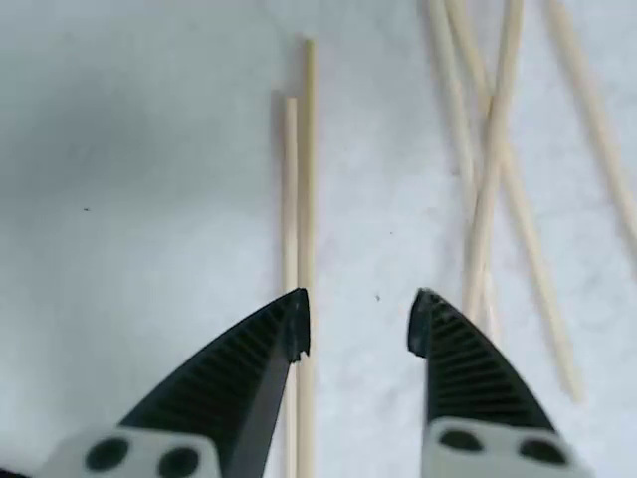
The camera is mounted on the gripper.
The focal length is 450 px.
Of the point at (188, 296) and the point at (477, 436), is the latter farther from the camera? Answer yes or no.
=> no
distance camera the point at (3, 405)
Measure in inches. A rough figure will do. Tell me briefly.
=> The camera sees the point at (3, 405) at a depth of 7 inches.
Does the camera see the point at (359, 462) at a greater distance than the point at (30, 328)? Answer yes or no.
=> yes
